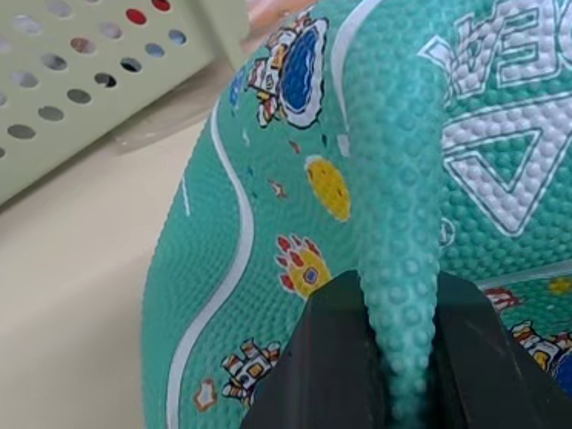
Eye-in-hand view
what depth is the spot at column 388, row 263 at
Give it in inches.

2.8 inches

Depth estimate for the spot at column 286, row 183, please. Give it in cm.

12.0 centimetres

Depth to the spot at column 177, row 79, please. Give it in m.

0.389 metres

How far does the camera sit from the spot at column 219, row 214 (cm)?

14.2 centimetres

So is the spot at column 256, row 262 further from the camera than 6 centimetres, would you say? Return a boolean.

True

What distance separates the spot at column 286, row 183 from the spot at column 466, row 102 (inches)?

1.6 inches

